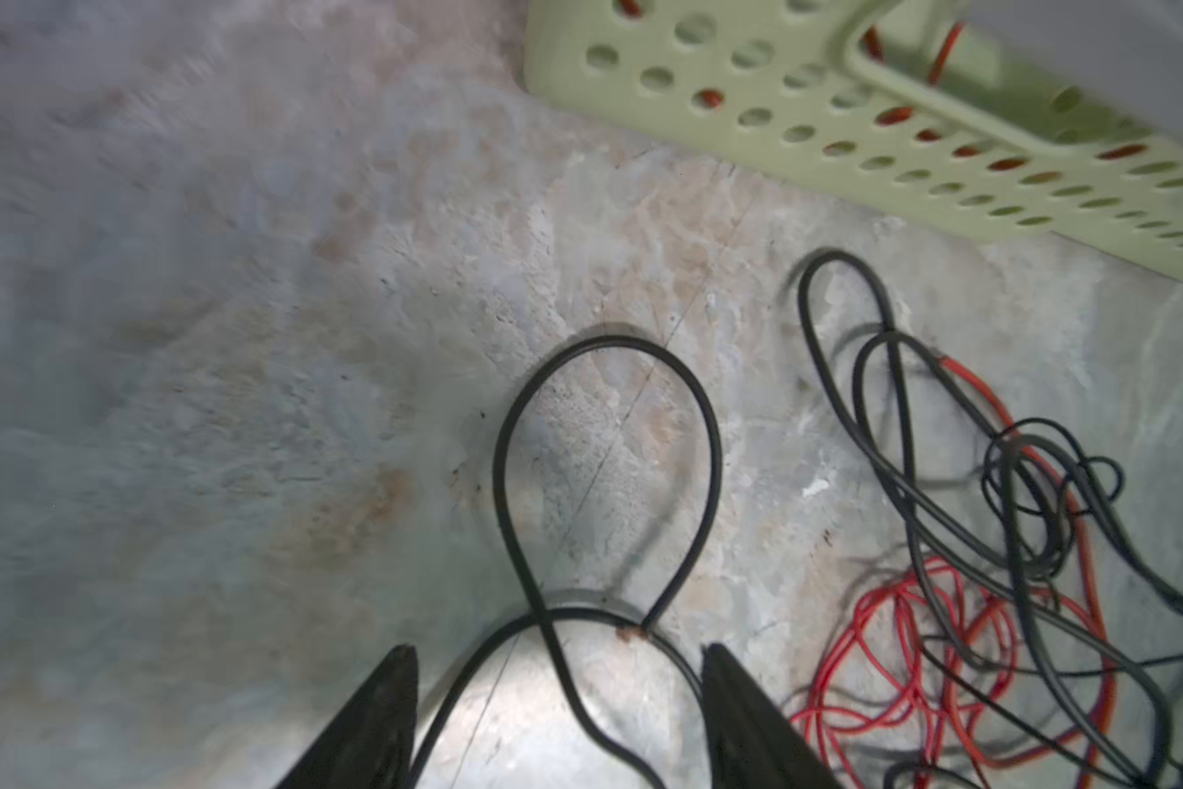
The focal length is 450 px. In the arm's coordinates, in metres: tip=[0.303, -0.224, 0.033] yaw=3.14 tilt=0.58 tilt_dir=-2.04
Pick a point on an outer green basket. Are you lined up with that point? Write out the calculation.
Outer green basket: pixel (1012, 159)
Spot straight below the gripper: (525, 620)
Gap right in the picture ≈ 0.131 m
Gap up in the picture ≈ 0.118 m
Picture right, in the arm's axes = (cos(yaw), sin(yaw)) = (cos(3.14), sin(3.14)) = (-1.000, 0.002)
Picture up, in the arm's axes = (-sin(yaw), cos(yaw)) = (-0.002, -1.000)
Move = gap right × picture right + gap up × picture up = 0.131 × (-1.000, 0.002) + 0.118 × (-0.002, -1.000) = (-0.131, -0.118) m
Goal = tip + move = (0.303, -0.224) + (-0.131, -0.118) = (0.172, -0.342) m
Distance to move = √((-0.131)² + (-0.118)²) = 0.176 m
Lined up (within 0.02 m)? 0.176 ≥ 0.02, so no
